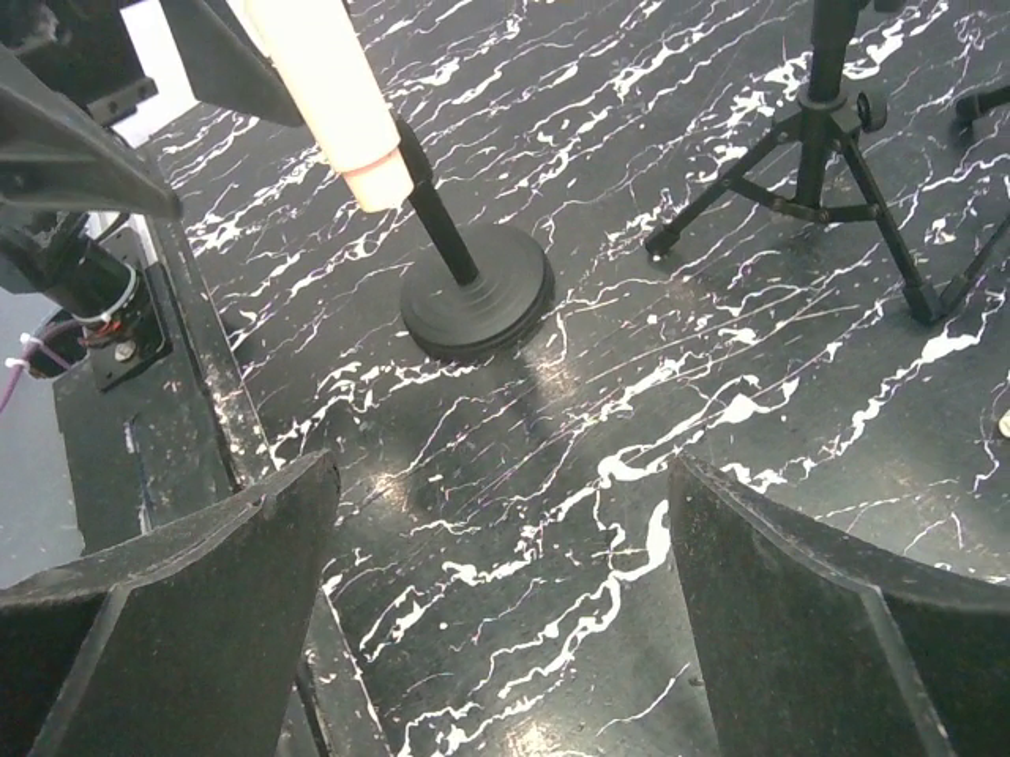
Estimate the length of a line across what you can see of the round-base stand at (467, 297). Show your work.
Actual size ≈ 10.6 cm
Endpoints: (408, 327), (546, 258)
Apparent size = √((546 - 408)² + (327 - 258)²) = 154 px
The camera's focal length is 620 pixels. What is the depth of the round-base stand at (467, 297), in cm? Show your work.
Depth = focal length · actual size / apparent size = 620 · 10.6 / 154 = 42.7 cm
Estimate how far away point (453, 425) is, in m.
0.393
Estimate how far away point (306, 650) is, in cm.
35.3
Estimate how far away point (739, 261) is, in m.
0.388
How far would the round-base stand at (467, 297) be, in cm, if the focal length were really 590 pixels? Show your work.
Depth = focal length · actual size / apparent size = 590 · 10.6 / 154 = 40.6 cm
